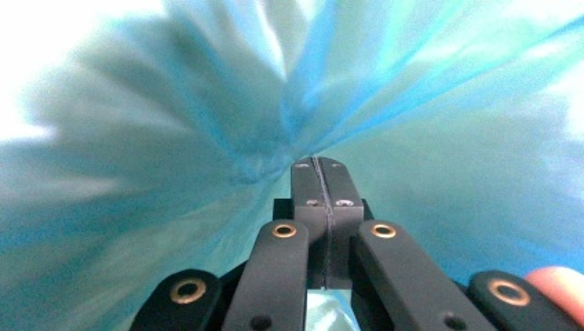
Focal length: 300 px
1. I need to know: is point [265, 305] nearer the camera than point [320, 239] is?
Yes
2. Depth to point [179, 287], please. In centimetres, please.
5.8cm
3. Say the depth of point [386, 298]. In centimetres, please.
5.6cm
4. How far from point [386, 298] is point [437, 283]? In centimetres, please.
1.0cm
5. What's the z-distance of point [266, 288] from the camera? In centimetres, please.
5.5cm
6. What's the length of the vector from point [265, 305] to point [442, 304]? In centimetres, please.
3.0cm
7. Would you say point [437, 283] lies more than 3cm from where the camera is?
Yes
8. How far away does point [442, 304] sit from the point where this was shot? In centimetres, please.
5.0cm
